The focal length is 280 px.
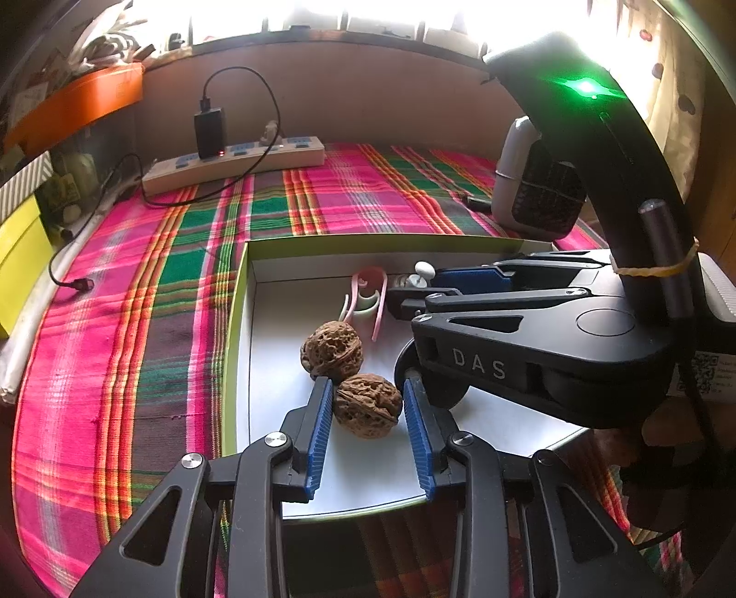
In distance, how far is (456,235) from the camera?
0.18 m

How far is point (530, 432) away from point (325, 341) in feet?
0.40

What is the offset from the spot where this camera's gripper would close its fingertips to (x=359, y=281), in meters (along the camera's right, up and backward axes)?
(-0.005, 0.053, -0.037)

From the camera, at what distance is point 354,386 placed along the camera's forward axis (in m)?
0.11

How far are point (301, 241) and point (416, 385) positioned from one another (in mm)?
107

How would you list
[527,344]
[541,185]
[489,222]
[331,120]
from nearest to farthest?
[527,344], [541,185], [489,222], [331,120]

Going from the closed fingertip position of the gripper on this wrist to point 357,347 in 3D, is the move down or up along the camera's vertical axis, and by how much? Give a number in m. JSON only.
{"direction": "up", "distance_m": 0.019}

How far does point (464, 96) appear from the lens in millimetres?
412

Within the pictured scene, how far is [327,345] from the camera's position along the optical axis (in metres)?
0.12

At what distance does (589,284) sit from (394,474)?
0.367 feet

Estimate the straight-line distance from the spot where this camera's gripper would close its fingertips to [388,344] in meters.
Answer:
0.04

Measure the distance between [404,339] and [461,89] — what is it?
52.9cm

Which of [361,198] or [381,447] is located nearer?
[381,447]

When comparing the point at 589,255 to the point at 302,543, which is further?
the point at 589,255

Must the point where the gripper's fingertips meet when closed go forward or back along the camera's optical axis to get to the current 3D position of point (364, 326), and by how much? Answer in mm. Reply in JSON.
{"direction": "forward", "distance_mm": 25}

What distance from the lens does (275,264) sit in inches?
6.70

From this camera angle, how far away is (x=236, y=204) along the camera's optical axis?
252 millimetres

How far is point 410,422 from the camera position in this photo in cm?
9.9

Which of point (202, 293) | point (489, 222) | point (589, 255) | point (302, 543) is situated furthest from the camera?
point (489, 222)

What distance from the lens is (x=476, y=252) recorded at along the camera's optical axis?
19.4 cm

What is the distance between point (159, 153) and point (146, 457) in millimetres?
516

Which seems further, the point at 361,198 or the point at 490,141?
the point at 490,141

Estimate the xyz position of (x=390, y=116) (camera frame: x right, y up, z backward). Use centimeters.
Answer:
(4.1, 35.9, -42.7)

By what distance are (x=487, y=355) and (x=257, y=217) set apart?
233 millimetres

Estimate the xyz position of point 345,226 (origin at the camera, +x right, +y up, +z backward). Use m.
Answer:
(-0.019, 0.074, -0.234)

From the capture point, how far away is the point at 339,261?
0.18 metres

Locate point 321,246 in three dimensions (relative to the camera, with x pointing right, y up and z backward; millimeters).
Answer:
(-28, 41, -168)
